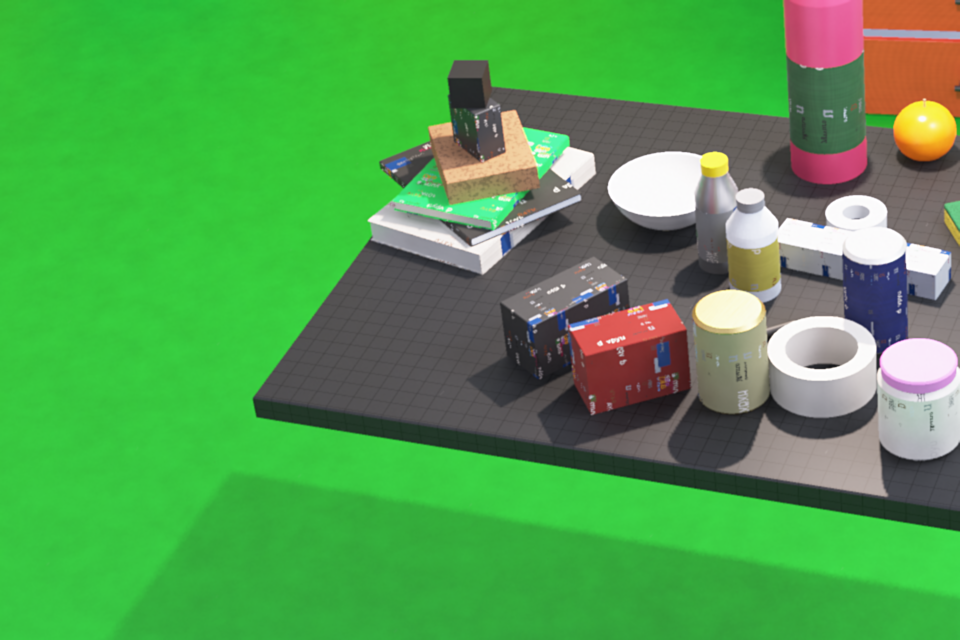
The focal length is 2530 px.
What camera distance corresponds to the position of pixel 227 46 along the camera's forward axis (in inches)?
198.66

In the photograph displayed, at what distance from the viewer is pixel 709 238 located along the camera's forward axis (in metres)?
2.79

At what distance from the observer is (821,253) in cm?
277.3

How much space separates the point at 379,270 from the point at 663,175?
352 mm

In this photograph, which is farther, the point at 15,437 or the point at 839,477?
the point at 15,437

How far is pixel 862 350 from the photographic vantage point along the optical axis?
2.59m

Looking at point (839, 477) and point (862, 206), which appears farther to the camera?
point (862, 206)

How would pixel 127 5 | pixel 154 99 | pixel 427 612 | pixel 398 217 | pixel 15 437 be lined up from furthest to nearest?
pixel 127 5 → pixel 154 99 → pixel 15 437 → pixel 427 612 → pixel 398 217

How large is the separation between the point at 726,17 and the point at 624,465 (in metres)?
2.47

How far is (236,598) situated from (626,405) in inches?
47.12

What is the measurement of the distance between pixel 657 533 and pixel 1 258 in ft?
4.71

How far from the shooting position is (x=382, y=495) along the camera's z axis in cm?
383.2

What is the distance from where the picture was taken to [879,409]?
2.51 meters

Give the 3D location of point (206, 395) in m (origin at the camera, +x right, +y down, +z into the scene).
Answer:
(-0.442, 0.122, 4.092)

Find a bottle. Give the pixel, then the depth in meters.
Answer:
[753, 247], 2.720 meters

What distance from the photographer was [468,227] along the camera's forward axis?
2880 millimetres

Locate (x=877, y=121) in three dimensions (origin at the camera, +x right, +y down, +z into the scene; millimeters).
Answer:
(713, -356, 4543)

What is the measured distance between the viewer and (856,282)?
2.62 m
